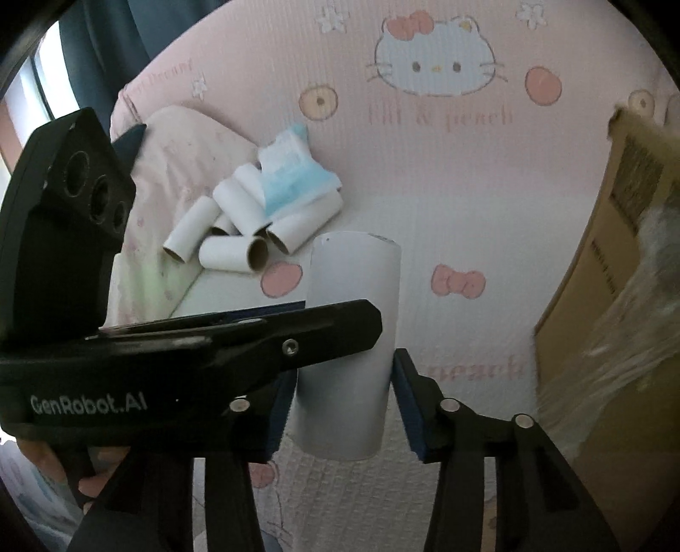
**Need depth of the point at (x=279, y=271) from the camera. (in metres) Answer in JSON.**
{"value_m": 0.303}

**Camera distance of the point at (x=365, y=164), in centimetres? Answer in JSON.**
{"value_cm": 36.5}

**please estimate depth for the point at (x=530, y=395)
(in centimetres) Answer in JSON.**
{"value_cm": 14.9}

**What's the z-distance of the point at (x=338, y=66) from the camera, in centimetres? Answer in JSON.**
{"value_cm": 28.9}

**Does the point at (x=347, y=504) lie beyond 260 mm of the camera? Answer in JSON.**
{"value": false}

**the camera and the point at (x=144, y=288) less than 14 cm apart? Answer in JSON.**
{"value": false}

